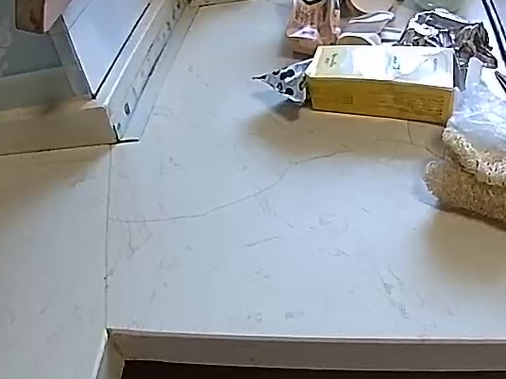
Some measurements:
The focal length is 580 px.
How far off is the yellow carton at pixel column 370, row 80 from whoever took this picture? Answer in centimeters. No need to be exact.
The depth is 43cm.
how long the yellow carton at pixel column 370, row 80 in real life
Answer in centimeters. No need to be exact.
Approximately 11cm.
